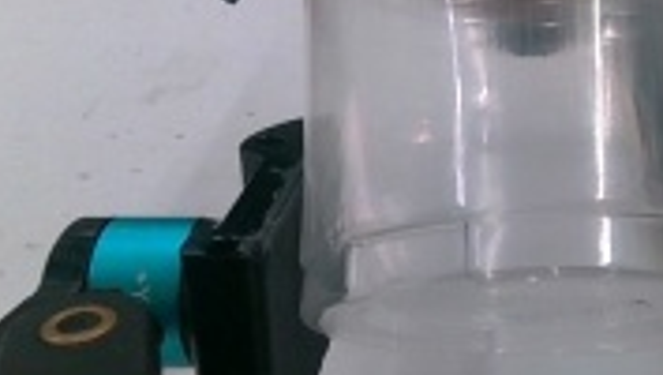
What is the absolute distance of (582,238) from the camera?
7.0 cm

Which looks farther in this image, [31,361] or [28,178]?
[28,178]

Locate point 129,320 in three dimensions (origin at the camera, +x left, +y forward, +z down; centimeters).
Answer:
(1.7, 7.4, 1.1)

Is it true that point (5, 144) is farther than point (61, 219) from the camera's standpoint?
Yes

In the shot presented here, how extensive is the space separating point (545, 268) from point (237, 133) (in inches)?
11.84

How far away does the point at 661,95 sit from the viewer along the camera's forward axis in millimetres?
72

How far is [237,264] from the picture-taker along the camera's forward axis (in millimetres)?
81

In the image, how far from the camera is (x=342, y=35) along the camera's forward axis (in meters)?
0.082

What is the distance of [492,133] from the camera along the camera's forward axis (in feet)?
0.240

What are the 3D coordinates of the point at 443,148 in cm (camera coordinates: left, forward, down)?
(-1.1, 7.4, -0.4)

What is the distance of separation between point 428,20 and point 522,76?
10 millimetres

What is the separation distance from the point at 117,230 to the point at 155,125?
11.10 inches

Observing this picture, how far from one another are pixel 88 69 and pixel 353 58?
35.0cm

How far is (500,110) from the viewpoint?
0.240 feet

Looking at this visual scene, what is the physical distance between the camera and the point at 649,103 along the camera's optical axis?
2.82 inches

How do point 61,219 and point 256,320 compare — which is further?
point 61,219

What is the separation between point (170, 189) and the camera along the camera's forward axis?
0.331 m

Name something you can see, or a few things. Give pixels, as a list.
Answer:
- clear cup (545, 39)
